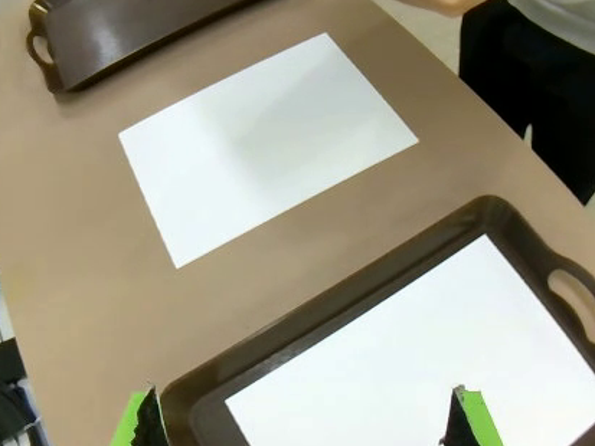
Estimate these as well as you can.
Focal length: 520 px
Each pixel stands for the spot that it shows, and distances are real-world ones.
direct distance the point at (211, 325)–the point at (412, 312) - 193 millimetres
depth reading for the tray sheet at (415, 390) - 435 millimetres
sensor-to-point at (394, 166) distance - 550 millimetres
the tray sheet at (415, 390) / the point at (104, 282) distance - 337 millimetres
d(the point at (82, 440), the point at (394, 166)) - 432 millimetres
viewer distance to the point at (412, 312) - 468 millimetres
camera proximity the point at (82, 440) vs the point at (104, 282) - the point at (82, 440)
